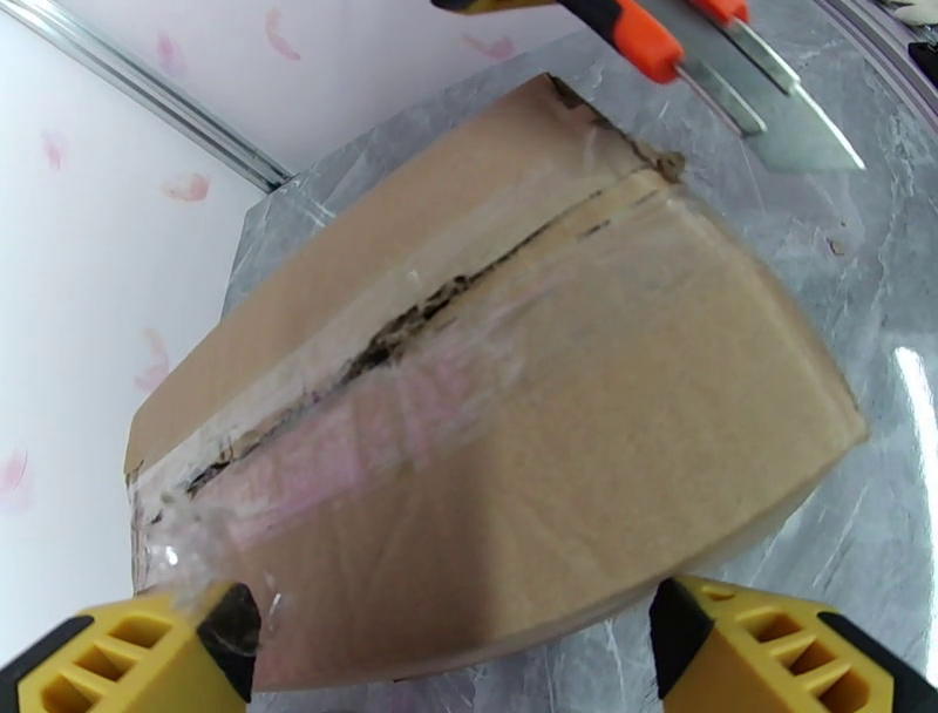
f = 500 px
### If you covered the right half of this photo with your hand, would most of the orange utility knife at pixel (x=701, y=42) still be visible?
no

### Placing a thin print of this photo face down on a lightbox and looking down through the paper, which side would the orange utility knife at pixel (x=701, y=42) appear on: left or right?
left

